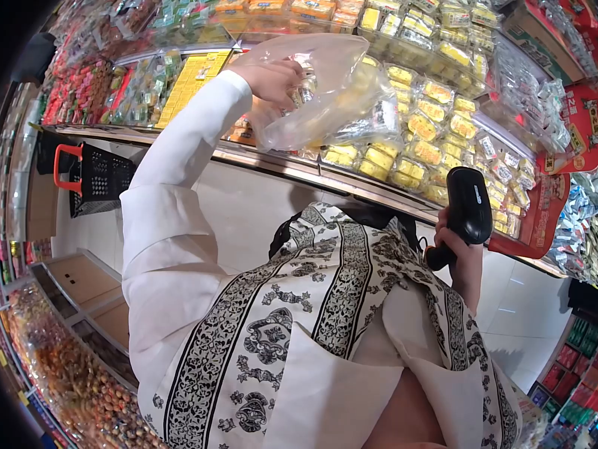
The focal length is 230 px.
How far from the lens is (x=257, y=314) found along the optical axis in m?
0.176

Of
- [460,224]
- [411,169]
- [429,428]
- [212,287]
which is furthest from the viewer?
[411,169]

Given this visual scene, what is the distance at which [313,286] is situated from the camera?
0.670 ft

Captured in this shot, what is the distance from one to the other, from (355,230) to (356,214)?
4.38 inches

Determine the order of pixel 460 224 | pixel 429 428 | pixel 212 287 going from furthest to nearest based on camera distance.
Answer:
pixel 460 224 → pixel 212 287 → pixel 429 428

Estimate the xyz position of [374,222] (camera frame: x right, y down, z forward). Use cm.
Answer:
(13.5, -0.4, 39.5)

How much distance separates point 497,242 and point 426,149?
50.4cm

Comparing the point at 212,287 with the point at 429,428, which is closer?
the point at 429,428

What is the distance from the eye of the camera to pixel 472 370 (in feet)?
0.469

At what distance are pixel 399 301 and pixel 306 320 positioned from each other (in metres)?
0.099

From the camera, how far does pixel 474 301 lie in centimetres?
25.1

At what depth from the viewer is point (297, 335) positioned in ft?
0.567

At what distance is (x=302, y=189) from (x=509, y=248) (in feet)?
3.755

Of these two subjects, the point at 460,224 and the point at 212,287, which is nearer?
the point at 212,287

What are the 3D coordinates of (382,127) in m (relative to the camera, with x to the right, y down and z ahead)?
(0.137, -0.167, 0.345)

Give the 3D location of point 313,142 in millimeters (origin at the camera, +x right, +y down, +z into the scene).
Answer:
(24, -152, 411)

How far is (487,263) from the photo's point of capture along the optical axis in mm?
1244

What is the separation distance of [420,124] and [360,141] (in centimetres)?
11.8

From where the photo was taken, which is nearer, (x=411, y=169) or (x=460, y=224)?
(x=460, y=224)

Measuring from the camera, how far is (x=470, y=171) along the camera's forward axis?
0.232m

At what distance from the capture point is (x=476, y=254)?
23.7 centimetres

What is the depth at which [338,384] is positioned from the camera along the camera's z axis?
5.28 inches

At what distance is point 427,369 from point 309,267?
0.152m
